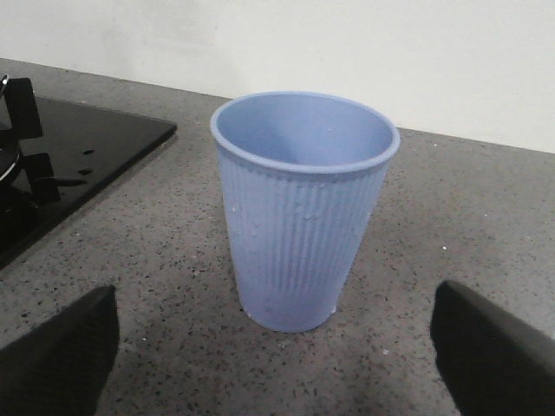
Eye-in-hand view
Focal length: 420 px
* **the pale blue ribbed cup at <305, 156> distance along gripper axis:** 11.7 cm
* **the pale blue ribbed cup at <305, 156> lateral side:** right
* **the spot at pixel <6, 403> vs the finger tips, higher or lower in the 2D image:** lower
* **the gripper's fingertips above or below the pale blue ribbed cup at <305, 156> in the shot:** below
